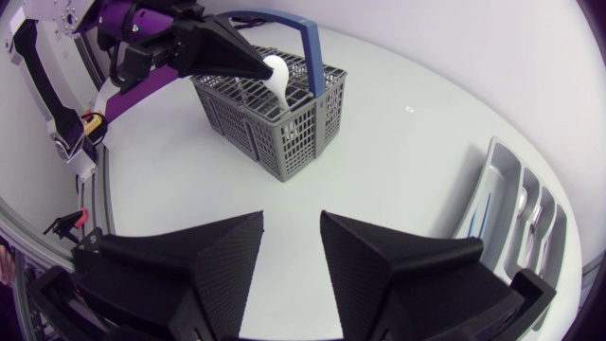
Estimate depth: the point at (x=247, y=271). Answer: About 8.6 cm.
Is the shiny spoon near (x=276, y=73) nearer the camera than the basket near (x=285, y=133), or is it the reverse? Answer: The shiny spoon.
How far do you reckon the shiny spoon near (x=276, y=73) is from the point at (x=458, y=201)? Answer: About 32.5 cm.
Please tell me the depth of the point at (x=458, y=201) as seen from the camera. Answer: About 26.6 cm.
